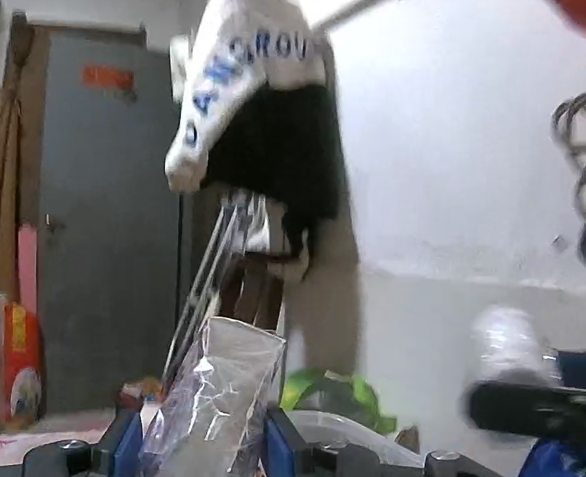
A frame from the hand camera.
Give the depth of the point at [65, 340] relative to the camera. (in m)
Around 2.40 m.
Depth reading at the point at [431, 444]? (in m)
Around 1.05 m.
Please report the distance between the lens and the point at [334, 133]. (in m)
Roughly 1.44 m.
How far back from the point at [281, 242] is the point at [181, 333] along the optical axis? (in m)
0.50 m more distance.
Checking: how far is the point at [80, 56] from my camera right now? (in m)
The point at [80, 56] sits about 2.42 m away.
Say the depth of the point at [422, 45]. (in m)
Roughly 1.15 m from the viewpoint.
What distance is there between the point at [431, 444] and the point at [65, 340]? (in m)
It's about 2.00 m.
